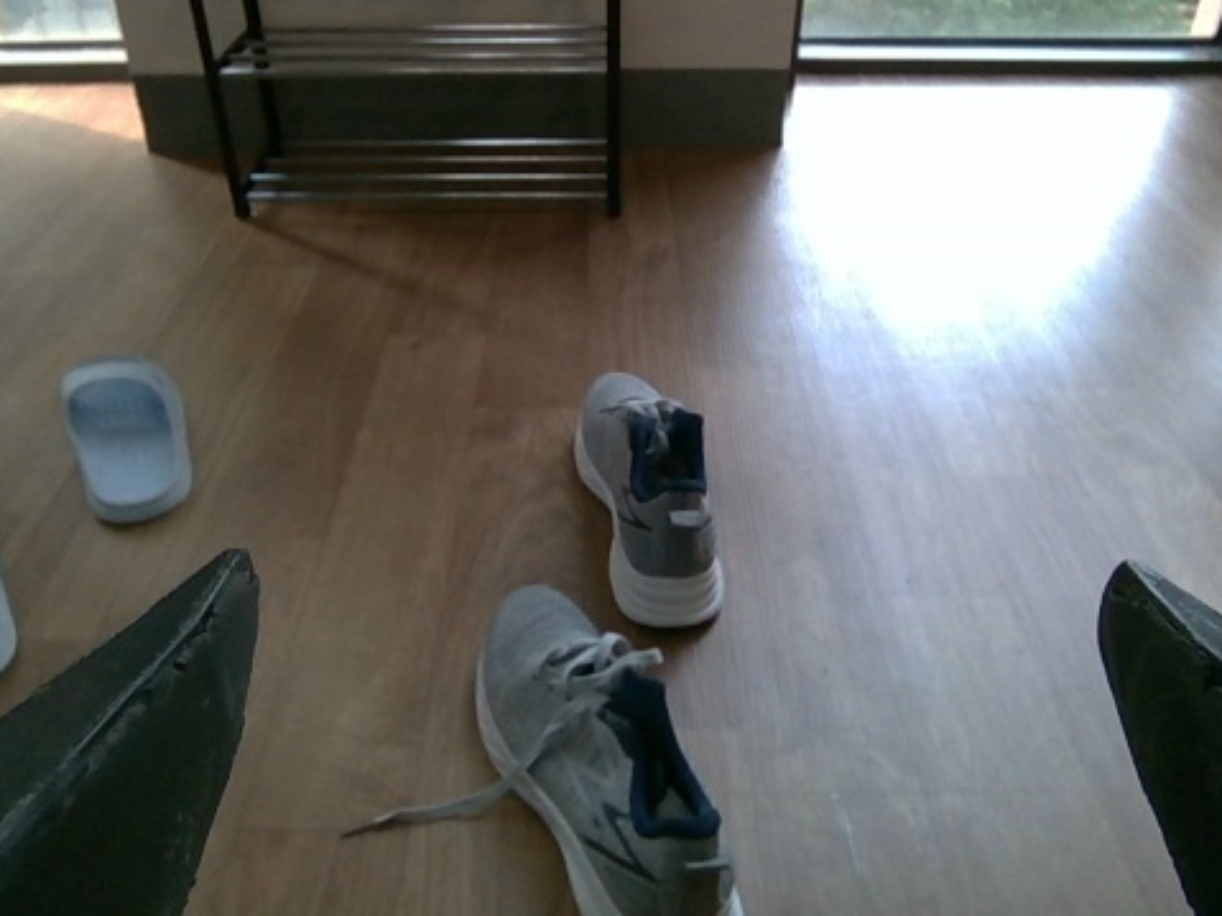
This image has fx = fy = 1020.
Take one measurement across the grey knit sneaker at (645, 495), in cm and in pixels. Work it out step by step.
Real size ~ 19.3 cm
Opposite edges: (631, 375), (661, 626)
Apparent size = sqrt((661 - 631)**2 + (626 - 375)**2) = 253 px
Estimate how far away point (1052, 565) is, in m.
0.772
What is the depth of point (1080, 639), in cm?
71.5
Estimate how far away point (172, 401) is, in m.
0.902
